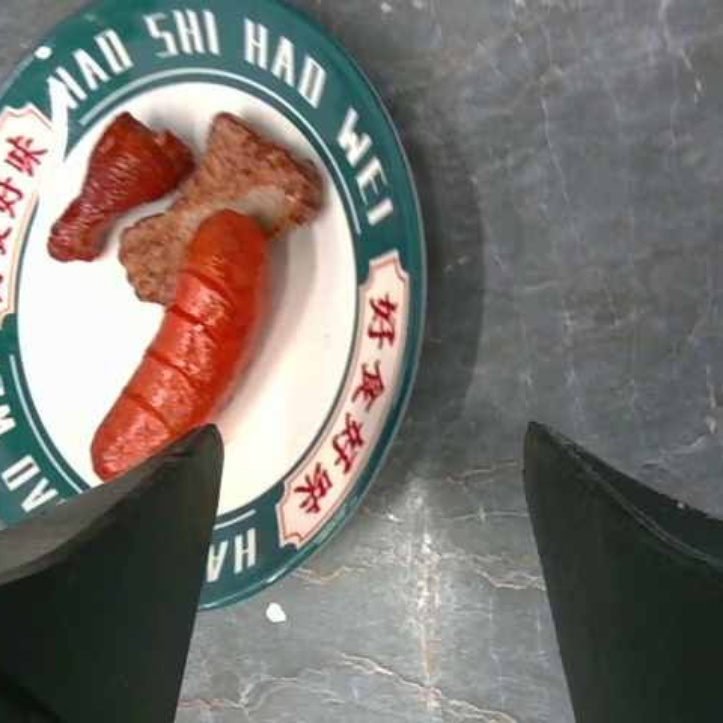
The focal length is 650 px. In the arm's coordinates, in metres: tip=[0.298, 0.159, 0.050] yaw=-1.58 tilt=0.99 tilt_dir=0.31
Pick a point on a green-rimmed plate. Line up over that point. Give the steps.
Green-rimmed plate: at (384, 345)
Where the gripper would land: (438, 427)
Error right in the image ≈ -0.008 m
Error up in the image ≈ 0.023 m
Image right, in the arm's axes = (cos(yaw), sin(yaw)) = (cos(-1.58), sin(-1.58)) = (-0.009, -1.000)
Image up, in the arm's axes = (-sin(yaw), cos(yaw)) = (1.000, -0.009)
Move = error right × image right + error up × image up = -0.008 × (-0.009, -1.000) + 0.023 × (1.000, -0.009) = (0.023, 0.008) m
Target = tip + move = (0.298, 0.159) + (0.023, 0.008) = (0.321, 0.167) m
Distance to move = √(0.023² + 0.008²) = 0.024 m
Lined up to begin with (within 0.02 m)? 0.024 ≥ 0.02, so no
